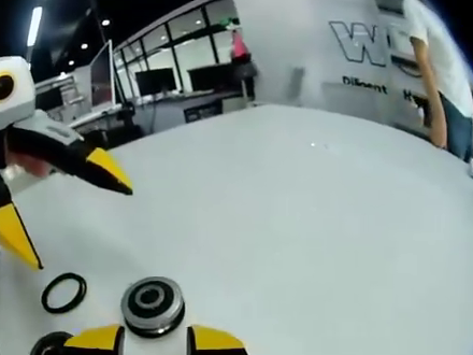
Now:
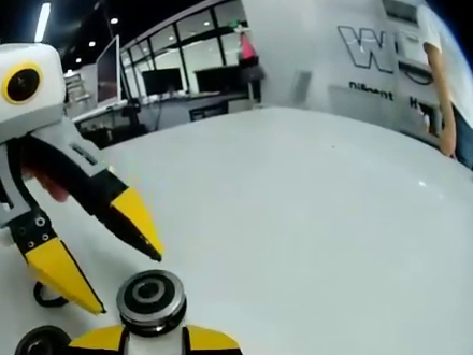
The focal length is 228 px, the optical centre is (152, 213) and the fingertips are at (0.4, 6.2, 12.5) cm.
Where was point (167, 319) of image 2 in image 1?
[167, 322]
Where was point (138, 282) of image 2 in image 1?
[140, 289]
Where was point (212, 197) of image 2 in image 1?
[207, 200]
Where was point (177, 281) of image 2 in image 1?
[176, 286]
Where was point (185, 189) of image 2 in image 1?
[181, 193]
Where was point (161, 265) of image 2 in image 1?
[160, 270]
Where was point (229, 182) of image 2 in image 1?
[224, 184]
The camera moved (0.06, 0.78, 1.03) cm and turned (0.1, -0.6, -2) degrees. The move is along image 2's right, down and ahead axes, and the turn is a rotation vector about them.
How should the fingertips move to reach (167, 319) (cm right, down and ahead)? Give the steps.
In image 1: (167, 322)
Lens distortion: small
With the camera's turn undone = (167, 322) rotated by (-0.1, 0.6, 2) degrees = (166, 323)
Shift in y = 323 - 319 = 4 px, too small to triangulate
Depth: about 11.9 cm
Right of the camera: about 0.8 cm
Down from the camera: about 6.0 cm
From the fingertips = (right, down, depth) - fingertips = (0.8, 6.0, 11.9) - (0.4, 6.2, 12.5) = (0.4, -0.2, -0.6) cm
Between the fingers? yes
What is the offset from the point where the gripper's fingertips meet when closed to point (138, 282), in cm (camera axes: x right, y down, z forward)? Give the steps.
In image 1: (140, 289)
Lens distortion: small
With the camera's turn undone = (140, 289) rotated by (-0.1, 0.6, 2) degrees = (140, 289)
Shift in y = 289 - 282 = 7 px, too small to triangulate
Depth: about 14.1 cm
Right of the camera = (x - centre x) * depth / focal length = (138 - 152) * 14.1 / 228 = -0.9 cm
Down from the camera = (y - centre y) * depth / focal length = (282 - 213) * 14.1 / 228 = 4.3 cm
From the fingertips = (right, down, depth) - fingertips = (-0.9, 4.3, 14.1) - (0.4, 6.2, 12.5) = (-1.3, -1.9, 1.6) cm
Between the fingers? no
